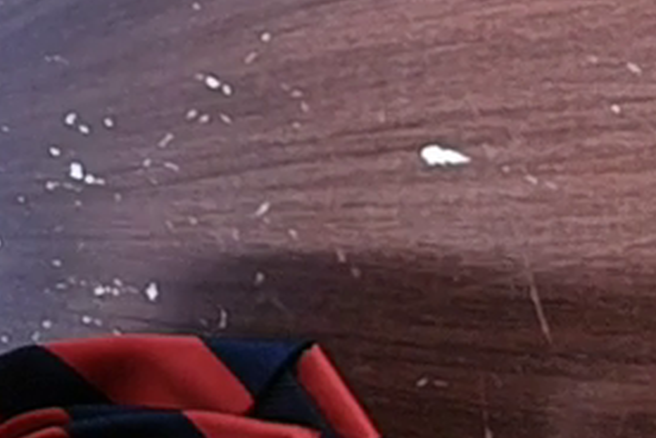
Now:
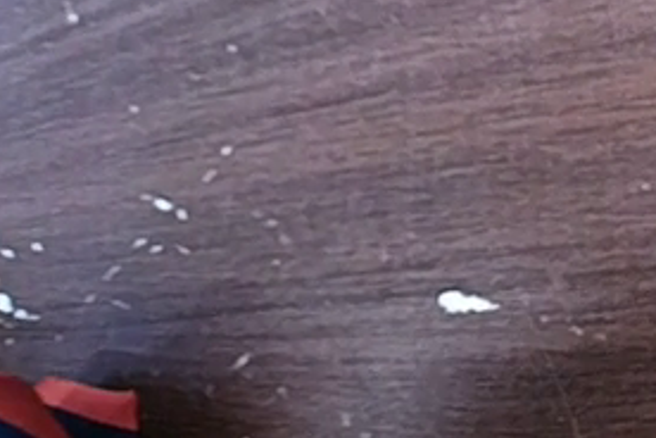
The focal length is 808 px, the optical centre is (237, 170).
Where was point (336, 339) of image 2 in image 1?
[339, 187]
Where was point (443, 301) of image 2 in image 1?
[425, 154]
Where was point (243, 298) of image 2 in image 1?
[268, 156]
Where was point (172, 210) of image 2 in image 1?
[219, 86]
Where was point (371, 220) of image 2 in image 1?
[374, 89]
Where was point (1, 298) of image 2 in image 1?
[74, 167]
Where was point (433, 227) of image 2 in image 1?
[421, 94]
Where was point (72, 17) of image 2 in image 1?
out of view
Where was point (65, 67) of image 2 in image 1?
out of view
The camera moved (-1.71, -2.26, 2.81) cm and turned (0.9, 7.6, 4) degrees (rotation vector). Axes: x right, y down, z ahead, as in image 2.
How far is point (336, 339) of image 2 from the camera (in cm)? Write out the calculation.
Same point in image 1: (339, 187)
Lens distortion: small
Without the rotation = (339, 187) rotated by (-0.9, -7.6, -4) degrees = (233, 196)
Shift in y = 196 - 339 = -143 px
Pixels from centre = 196 - 170 = 26 px
Depth = (focal length * move down - pixels from centre * move ahead) / shift = (808 * (-2.26) - 26 * 2.81) / (-143) = (-1826.08 - 73.06) / (-143) = -1899.14 / (-143) = 13.3 cm
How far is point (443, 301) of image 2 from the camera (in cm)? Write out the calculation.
Same point in image 1: (425, 154)
Lens distortion: too large to triangulate
Depth ~ 12.1 cm
